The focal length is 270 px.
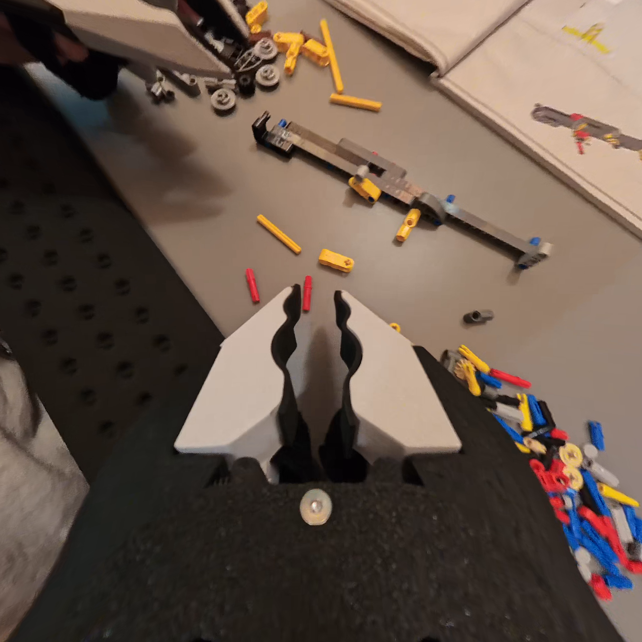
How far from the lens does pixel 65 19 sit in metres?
0.11

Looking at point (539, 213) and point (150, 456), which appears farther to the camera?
point (539, 213)

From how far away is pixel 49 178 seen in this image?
174 mm

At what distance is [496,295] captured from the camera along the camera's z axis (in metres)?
0.18

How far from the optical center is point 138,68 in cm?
14.7

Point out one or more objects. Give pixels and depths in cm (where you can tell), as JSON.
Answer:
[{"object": "instruction booklet", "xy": [555, 69], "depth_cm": 21.3}, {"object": "red pin", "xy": [307, 292]}]

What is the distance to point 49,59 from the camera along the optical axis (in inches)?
5.63

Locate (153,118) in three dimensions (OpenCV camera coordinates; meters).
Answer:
(-0.129, -0.156, 0.207)

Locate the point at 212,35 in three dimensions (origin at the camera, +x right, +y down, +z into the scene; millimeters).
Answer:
(-87, -229, 216)

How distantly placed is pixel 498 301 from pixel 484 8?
23.5 centimetres

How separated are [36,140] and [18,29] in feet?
0.24

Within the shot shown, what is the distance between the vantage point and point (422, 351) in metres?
0.09

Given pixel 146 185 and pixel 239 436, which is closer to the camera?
pixel 239 436

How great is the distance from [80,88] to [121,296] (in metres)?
0.12

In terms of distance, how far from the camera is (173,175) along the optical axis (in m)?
0.20

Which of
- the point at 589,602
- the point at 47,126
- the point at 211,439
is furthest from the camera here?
the point at 47,126

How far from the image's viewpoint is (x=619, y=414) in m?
0.17

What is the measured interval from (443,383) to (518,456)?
24mm
